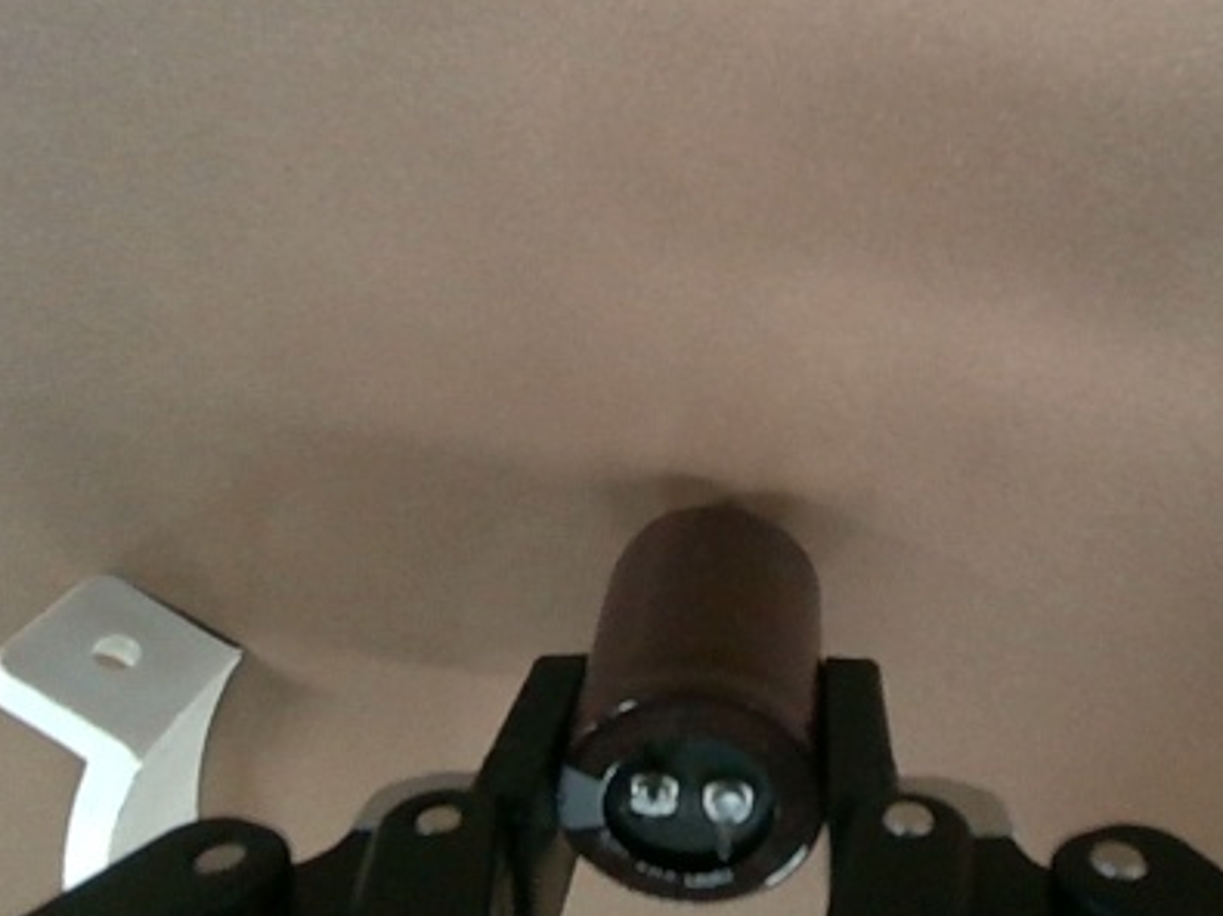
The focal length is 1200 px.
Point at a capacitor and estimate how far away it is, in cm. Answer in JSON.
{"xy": [688, 769], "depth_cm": 12.9}
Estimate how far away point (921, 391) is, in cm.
16.6
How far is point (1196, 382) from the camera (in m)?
0.164
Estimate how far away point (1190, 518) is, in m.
0.171
